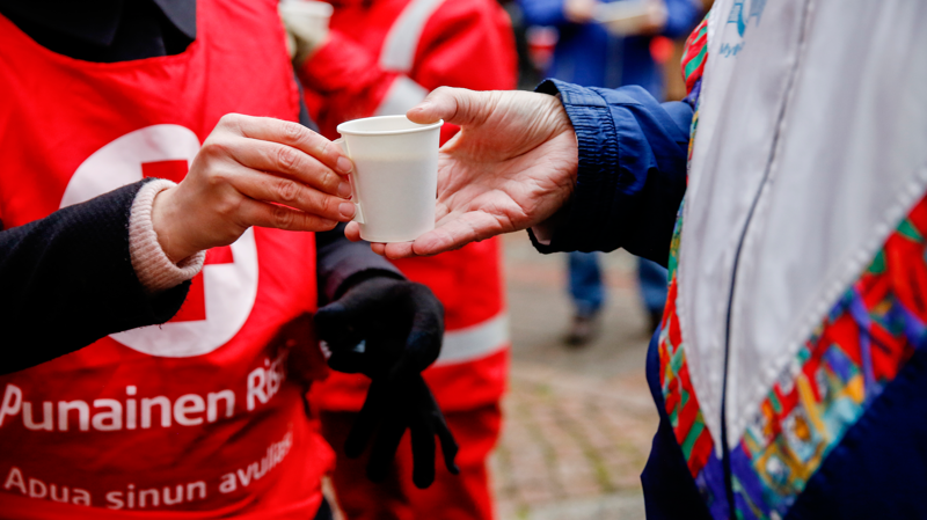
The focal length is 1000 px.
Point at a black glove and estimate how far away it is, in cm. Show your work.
Position in the image: (392, 367)
Edges: (371, 279), (420, 488)
Size in pixels = √((420 − 371)² + (488 − 279)²) = 215 px
True size ≈ 18.0 cm
Distance from the camera = focal length × true size / size in pixels = 1000 × 18.0 / 215 = 83.7 cm
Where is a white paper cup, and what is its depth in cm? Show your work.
Position in the image: (393, 175)
Edges: (385, 116), (401, 241)
Size in pixels = √((401 − 385)² + (241 − 116)²) = 126 px
True size ≈ 8.9 cm
Distance from the camera = focal length × true size / size in pixels = 1000 × 8.9 / 126 = 70.6 cm
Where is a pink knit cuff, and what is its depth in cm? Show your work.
Position in the image: (152, 249)
Edges: (138, 190), (168, 288)
Size in pixels = √((168 − 138)² + (288 − 190)²) = 102 px
True size ≈ 6.7 cm
Distance from the camera = focal length × true size / size in pixels = 1000 × 6.7 / 102 = 65.7 cm
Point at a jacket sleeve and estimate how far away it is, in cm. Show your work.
Position in the image: (621, 170)
Edges: (612, 249), (628, 87)
Size in pixels = √((628 − 612)² + (249 − 87)²) = 163 px
True size ≈ 12.5 cm
Distance from the camera = focal length × true size / size in pixels = 1000 × 12.5 / 163 = 76.7 cm
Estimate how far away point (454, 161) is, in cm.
85.4
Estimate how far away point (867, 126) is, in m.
0.526
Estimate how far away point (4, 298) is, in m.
0.646
